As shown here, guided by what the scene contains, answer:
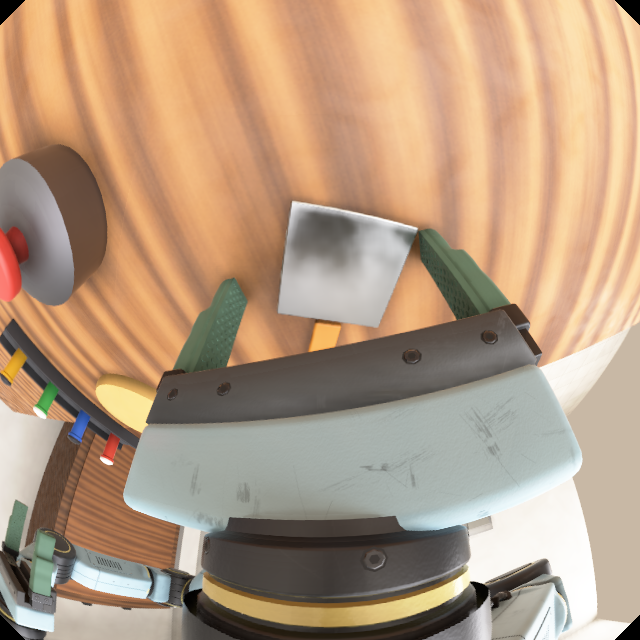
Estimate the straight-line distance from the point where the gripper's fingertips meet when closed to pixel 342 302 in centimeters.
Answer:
2.6

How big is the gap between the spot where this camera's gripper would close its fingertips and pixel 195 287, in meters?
0.086

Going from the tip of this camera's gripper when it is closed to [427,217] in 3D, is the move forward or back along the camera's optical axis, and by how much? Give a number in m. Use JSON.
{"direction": "back", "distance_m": 0.022}

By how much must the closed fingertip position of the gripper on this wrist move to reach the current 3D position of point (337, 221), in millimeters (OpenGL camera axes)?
(5, 20, 21)

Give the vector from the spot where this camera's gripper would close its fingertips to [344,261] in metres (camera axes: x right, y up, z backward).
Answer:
(0.010, 0.002, 0.006)

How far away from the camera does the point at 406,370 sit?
56 millimetres

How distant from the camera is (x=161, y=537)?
4.303 ft

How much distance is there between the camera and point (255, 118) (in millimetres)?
95

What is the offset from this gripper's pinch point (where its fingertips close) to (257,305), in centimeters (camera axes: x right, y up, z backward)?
(-4.5, -2.2, -1.9)

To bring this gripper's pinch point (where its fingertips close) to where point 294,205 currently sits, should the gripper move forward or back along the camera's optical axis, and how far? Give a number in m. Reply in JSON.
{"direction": "back", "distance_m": 0.027}

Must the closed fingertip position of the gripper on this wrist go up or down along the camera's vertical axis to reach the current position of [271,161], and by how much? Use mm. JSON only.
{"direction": "up", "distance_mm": 46}

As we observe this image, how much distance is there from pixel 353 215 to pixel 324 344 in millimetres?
92

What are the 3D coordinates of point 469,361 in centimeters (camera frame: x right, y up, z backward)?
(3.4, -0.9, -5.2)

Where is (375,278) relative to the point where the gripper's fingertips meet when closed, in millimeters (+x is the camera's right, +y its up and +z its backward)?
(29, -7, -2)

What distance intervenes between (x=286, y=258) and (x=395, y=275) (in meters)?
0.064

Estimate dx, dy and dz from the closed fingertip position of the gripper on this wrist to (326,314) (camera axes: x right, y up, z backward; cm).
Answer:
(0.0, -2.7, -2.0)

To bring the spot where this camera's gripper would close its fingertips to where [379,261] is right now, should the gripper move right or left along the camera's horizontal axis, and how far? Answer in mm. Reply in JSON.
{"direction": "right", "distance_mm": 30}

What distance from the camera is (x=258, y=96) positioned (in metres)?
0.087

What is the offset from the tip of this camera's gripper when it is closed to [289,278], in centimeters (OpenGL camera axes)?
(-2.2, -0.7, -0.2)

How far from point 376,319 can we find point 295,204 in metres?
0.091
